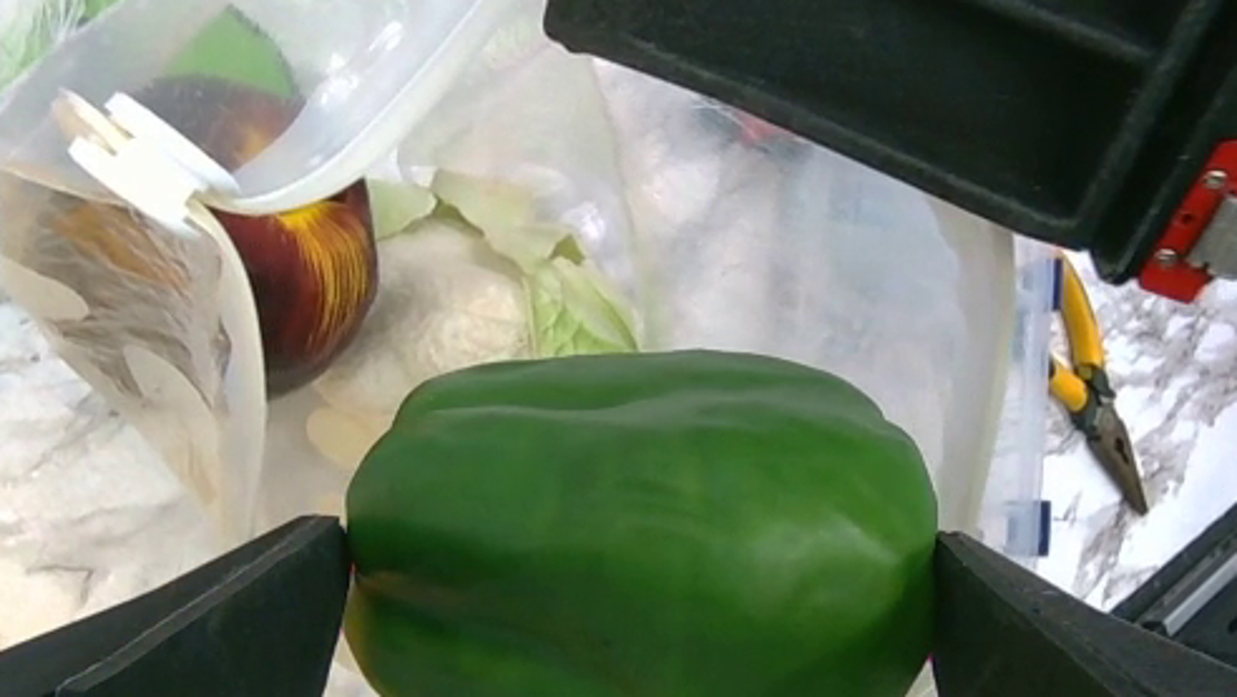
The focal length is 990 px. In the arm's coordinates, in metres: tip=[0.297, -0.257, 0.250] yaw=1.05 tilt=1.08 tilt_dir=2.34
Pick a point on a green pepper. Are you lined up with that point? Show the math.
Green pepper: pixel (642, 660)
Where the gripper would land, going straight down: (625, 556)
Offset right in the picture ≈ -0.008 m
Offset up in the picture ≈ -0.013 m
Picture right, in the arm's axes = (cos(yaw), sin(yaw)) = (cos(1.05), sin(1.05)) = (0.498, 0.867)
Picture up, in the arm's axes = (-sin(yaw), cos(yaw)) = (-0.867, 0.498)
Move = offset right × picture right + offset up × picture up = -0.008 × (0.498, 0.867) + (-0.013) × (-0.867, 0.498) = (0.007, -0.013) m
Target = tip + move = (0.297, -0.257) + (0.007, -0.013) = (0.304, -0.270) m
Length of the move = √(0.007² + (-0.013)²) = 0.015 m
Lined up (within 0.02 m)? 0.015 < 0.02, so yes
